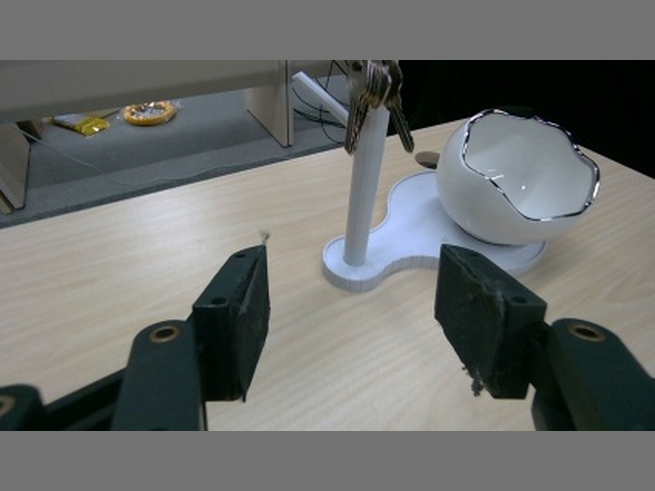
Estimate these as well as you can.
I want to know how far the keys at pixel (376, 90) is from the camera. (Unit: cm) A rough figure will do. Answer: 19cm
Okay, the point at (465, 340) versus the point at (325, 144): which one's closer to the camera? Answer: The point at (465, 340)
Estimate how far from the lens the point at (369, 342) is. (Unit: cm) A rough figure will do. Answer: 26cm
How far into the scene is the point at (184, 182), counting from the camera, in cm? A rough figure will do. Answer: 148cm
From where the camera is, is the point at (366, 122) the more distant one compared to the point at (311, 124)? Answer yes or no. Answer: No
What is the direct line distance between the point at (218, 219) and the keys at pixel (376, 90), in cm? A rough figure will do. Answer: 23cm
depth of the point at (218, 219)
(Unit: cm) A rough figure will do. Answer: 36cm
